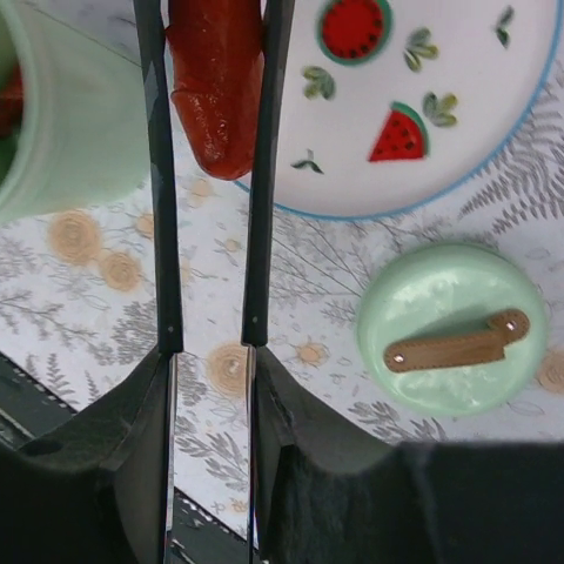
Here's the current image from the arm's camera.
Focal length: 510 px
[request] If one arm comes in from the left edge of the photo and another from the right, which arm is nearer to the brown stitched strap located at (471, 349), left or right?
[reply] right
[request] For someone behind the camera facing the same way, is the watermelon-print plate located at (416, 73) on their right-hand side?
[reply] yes
